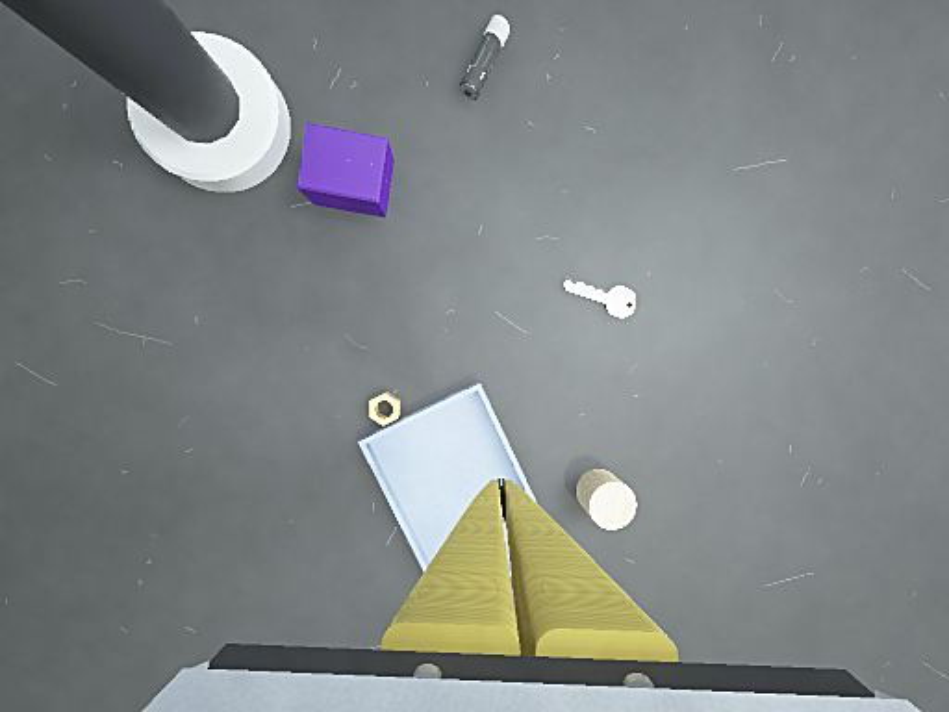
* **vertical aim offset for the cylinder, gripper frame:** 3.5 centimeters down.
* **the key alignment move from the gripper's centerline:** 8.3 centimeters to the right / 10.4 centimeters up.
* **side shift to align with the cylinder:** 7.5 centimeters to the right.
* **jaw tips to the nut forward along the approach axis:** 7.8 centimeters.
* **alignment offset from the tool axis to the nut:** 7.6 centimeters to the left / 2.0 centimeters up.
